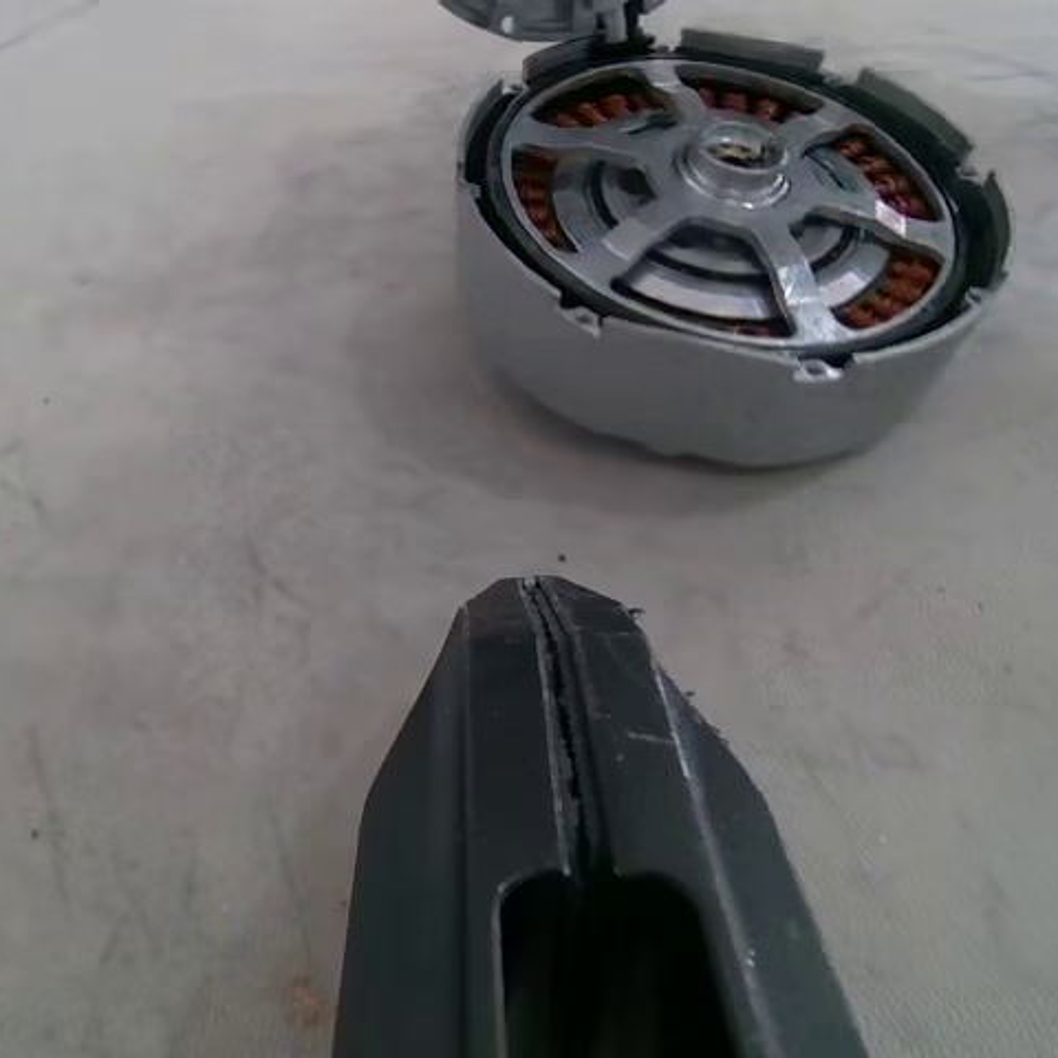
With the gripper opened to 6 cm, will the round silver-grey motor housing fit between the fingers? Reply YES or NO.
NO
Looking at this photo, what's the depth of the round silver-grey motor housing in cm?
approx. 13.4 cm
